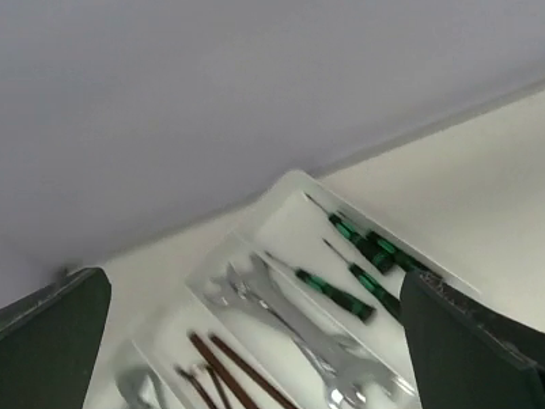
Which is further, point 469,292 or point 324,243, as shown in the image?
point 324,243

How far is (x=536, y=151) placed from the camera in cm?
55.1

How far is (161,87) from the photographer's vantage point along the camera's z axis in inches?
20.44

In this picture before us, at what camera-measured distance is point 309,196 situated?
2.017 ft

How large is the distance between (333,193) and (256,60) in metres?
0.177

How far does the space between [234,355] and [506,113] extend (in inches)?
15.60

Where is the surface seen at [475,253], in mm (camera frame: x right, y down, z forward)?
(198, 48, 517)

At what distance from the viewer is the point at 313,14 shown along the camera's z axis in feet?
1.600

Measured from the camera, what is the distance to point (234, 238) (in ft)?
2.021

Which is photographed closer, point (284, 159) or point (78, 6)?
point (78, 6)

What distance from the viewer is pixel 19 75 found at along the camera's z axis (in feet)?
1.570

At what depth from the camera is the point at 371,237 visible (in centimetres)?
55.6

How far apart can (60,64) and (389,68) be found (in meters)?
0.321

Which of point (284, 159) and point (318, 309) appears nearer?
point (318, 309)

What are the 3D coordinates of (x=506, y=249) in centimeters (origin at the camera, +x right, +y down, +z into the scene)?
(22.5, 4.3, 50.8)

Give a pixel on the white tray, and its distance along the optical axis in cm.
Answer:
(291,178), 62.0 cm

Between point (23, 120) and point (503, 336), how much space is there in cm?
52.1

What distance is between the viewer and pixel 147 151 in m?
0.581
